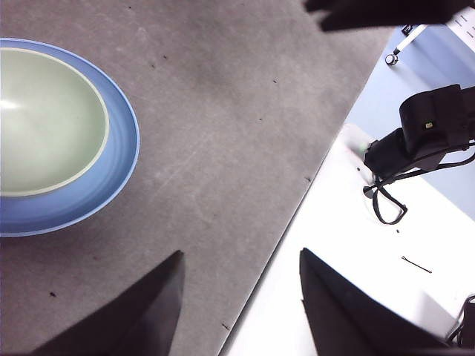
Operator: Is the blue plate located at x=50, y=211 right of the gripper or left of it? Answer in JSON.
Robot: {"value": "left"}
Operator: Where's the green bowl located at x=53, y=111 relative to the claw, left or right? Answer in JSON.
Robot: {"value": "left"}
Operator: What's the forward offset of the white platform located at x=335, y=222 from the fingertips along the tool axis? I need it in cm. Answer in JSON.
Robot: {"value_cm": 29.6}
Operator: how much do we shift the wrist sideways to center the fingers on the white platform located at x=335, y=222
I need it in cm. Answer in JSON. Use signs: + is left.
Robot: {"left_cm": -12.3}
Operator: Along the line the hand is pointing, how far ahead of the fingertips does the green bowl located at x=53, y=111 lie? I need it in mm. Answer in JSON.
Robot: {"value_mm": 236}
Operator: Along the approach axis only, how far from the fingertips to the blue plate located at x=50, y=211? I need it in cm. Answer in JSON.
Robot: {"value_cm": 15.5}
